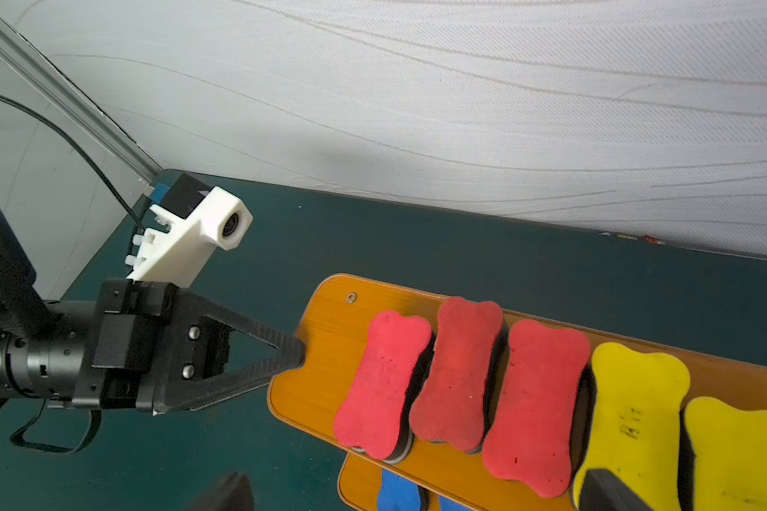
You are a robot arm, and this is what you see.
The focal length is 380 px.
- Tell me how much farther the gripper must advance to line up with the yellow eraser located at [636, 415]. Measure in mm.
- about 56 mm
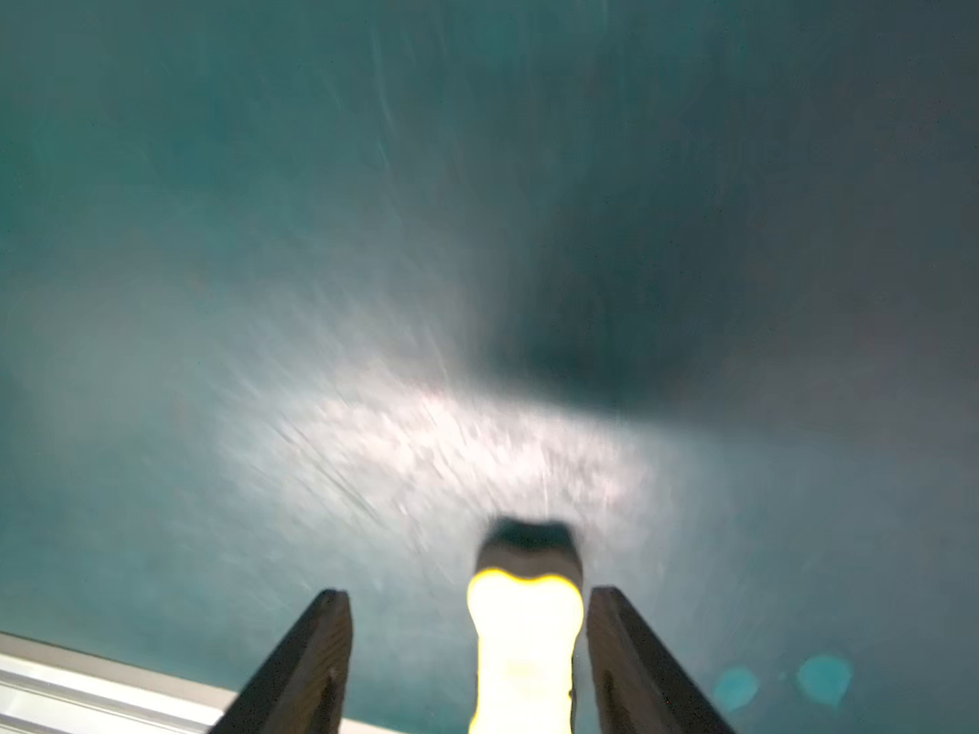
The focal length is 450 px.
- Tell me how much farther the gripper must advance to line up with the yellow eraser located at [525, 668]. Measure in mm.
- about 33 mm
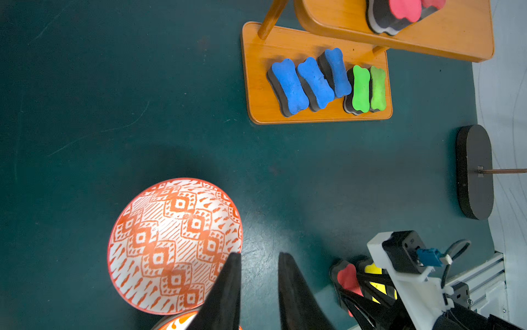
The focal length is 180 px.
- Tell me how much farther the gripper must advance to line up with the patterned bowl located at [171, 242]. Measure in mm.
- about 83 mm
